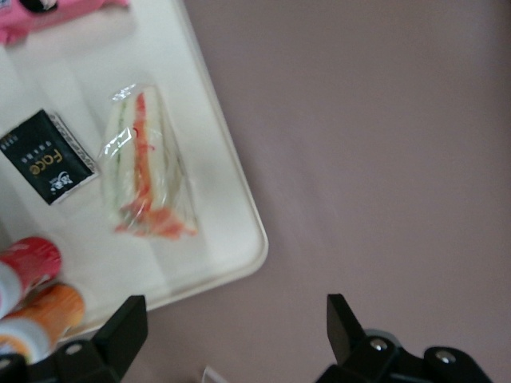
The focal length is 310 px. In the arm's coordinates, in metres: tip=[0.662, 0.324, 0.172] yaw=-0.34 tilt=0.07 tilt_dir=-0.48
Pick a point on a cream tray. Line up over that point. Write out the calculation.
Cream tray: pixel (231, 199)
Spot straight below the gripper: (239, 220)
Error right in the image ≈ -0.007 m
Error up in the image ≈ 0.022 m
Image right, in the arm's axes = (cos(yaw), sin(yaw)) = (cos(-0.34), sin(-0.34)) = (0.943, -0.333)
Image up, in the arm's axes = (-sin(yaw), cos(yaw)) = (0.333, 0.943)
Move = error right × image right + error up × image up = -0.007 × (0.943, -0.333) + 0.022 × (0.333, 0.943) = (0.001, 0.023) m
Target = tip + move = (0.662, 0.324) + (0.001, 0.023) = (0.663, 0.347) m
Length of the move = √(0.001² + 0.023²) = 0.023 m
Lined up before the move (within 0.02 m)? 0.023 ≥ 0.02, so no
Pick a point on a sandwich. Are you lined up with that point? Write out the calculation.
Sandwich: pixel (144, 167)
Spot straight below the gripper: (239, 220)
Error right in the image ≈ -0.069 m
Error up in the image ≈ 0.061 m
Image right, in the arm's axes = (cos(yaw), sin(yaw)) = (cos(-0.34), sin(-0.34)) = (0.943, -0.333)
Image up, in the arm's axes = (-sin(yaw), cos(yaw)) = (0.333, 0.943)
Move = error right × image right + error up × image up = -0.069 × (0.943, -0.333) + 0.061 × (0.333, 0.943) = (-0.045, 0.081) m
Target = tip + move = (0.662, 0.324) + (-0.045, 0.081) = (0.617, 0.405) m
Length of the move = √((-0.045)² + 0.081²) = 0.093 m
Lined up (within 0.02 m)? 0.093 ≥ 0.02, so no
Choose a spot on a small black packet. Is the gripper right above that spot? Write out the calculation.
Small black packet: pixel (48, 167)
Spot straight below the gripper: (239, 220)
Error right in the image ≈ -0.171 m
Error up in the image ≈ 0.061 m
Image right, in the arm's axes = (cos(yaw), sin(yaw)) = (cos(-0.34), sin(-0.34)) = (0.943, -0.333)
Image up, in the arm's axes = (-sin(yaw), cos(yaw)) = (0.333, 0.943)
Move = error right × image right + error up × image up = -0.171 × (0.943, -0.333) + 0.061 × (0.333, 0.943) = (-0.141, 0.114) m
Target = tip + move = (0.662, 0.324) + (-0.141, 0.114) = (0.521, 0.438) m
Length of the move = √((-0.141)² + 0.114²) = 0.181 m
Lined up (within 0.02 m)? 0.181 ≥ 0.02, so no
